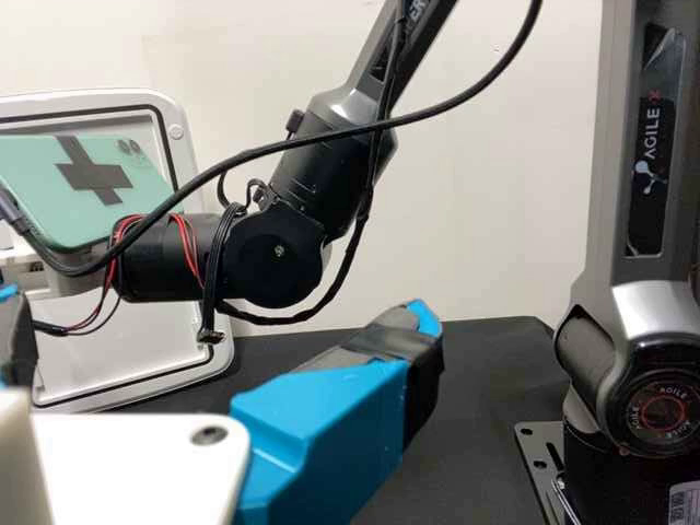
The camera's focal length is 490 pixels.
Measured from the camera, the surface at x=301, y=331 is 77.0 centimeters away.
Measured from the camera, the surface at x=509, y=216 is 71.0 centimeters away.
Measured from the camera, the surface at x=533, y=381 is 55.0 centimeters away.
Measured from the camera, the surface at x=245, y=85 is 67.4 centimeters away.
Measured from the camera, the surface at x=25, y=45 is 64.9 centimeters away.
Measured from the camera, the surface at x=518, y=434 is 44.5 centimeters away.
